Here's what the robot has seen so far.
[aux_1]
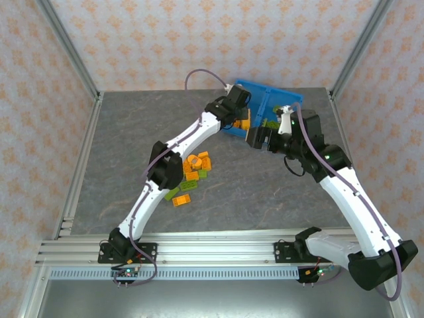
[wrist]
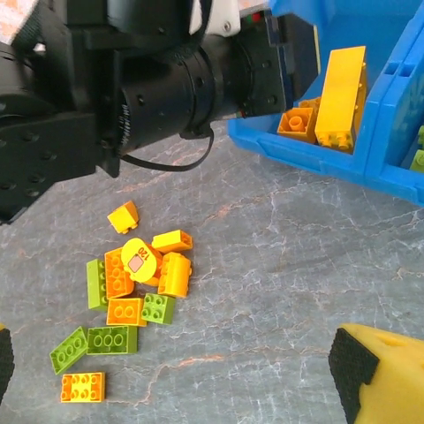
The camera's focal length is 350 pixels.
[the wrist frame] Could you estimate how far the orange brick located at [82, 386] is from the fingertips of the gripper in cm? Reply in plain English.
The separation between the fingertips and the orange brick located at [82, 386] measures 38.9 cm.
